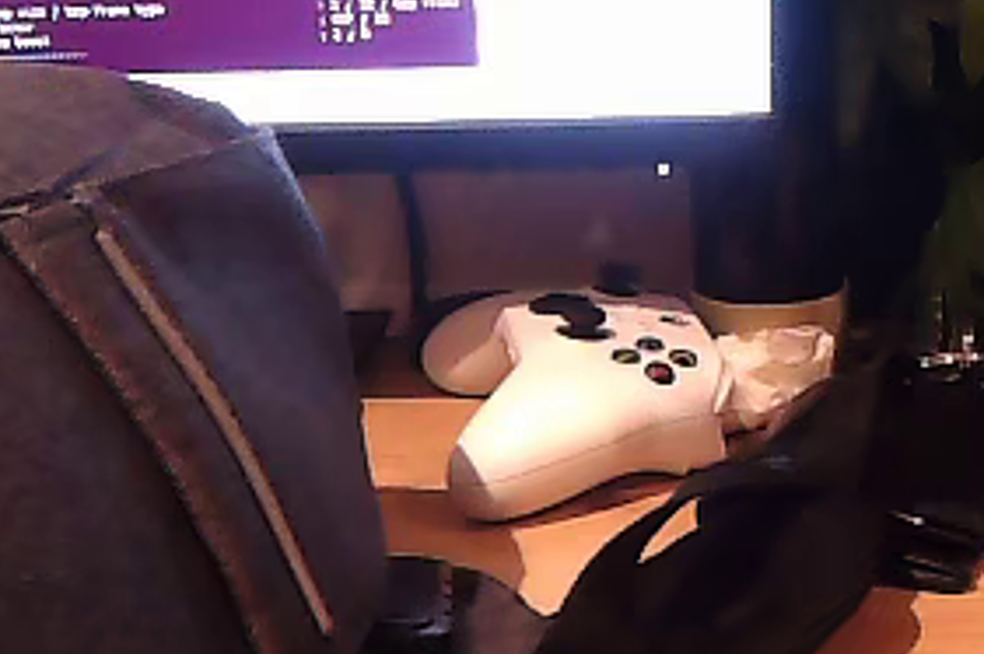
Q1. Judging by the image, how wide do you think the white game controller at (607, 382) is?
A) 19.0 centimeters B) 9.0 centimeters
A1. B)

